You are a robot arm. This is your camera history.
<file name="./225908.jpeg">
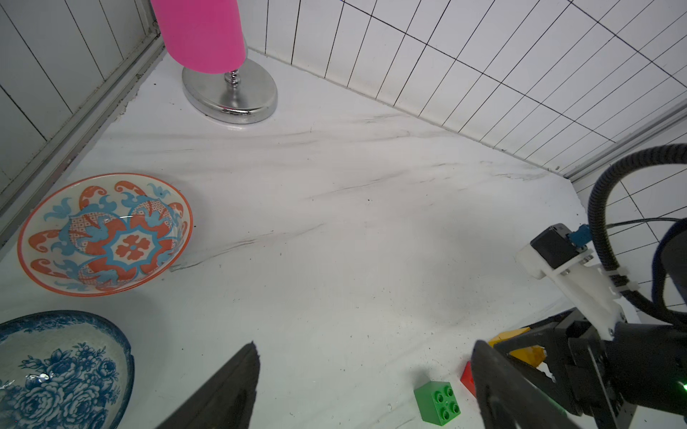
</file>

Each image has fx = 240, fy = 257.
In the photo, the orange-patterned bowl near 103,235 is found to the left of the gripper.
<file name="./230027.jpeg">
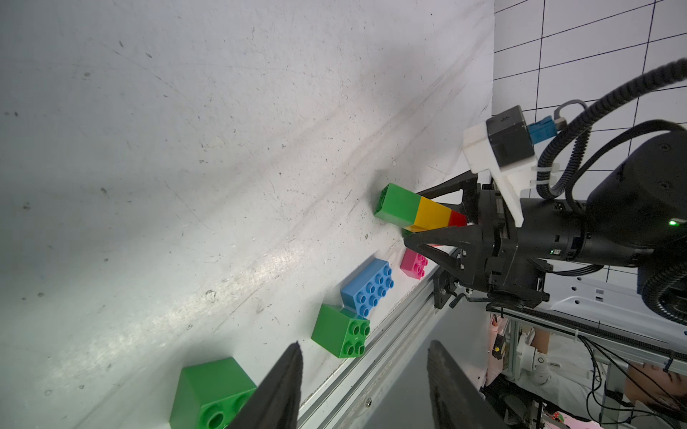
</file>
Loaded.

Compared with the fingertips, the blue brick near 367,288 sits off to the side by 1.3 centimeters right.
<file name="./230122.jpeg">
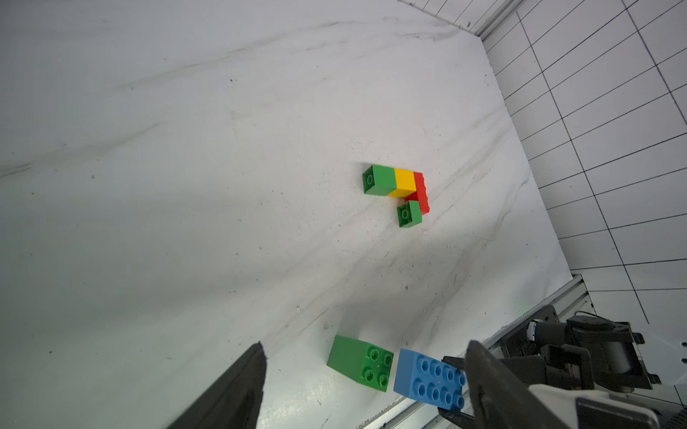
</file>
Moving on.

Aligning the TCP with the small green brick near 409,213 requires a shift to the right.
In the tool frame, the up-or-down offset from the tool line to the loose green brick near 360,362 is 12.4 centimeters down.
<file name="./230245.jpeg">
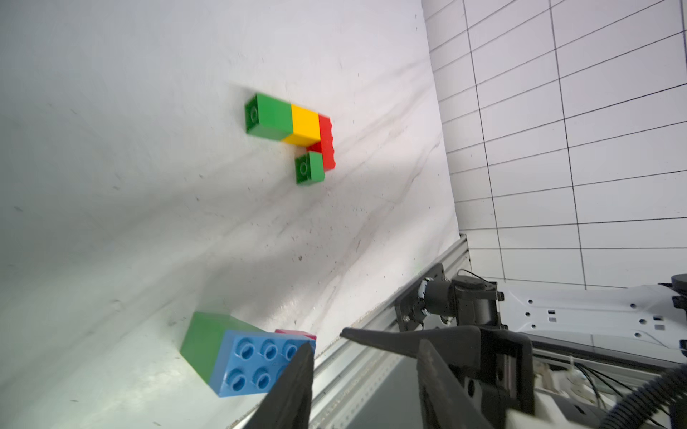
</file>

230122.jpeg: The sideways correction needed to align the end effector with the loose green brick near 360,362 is 0.5 centimeters right.
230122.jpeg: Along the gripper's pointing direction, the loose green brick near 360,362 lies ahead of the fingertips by 7.8 centimeters.
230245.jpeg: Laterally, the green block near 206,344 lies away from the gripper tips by 11.1 centimeters left.
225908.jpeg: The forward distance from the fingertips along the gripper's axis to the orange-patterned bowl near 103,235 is 15.8 centimeters.
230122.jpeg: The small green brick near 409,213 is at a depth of 36.6 centimeters.
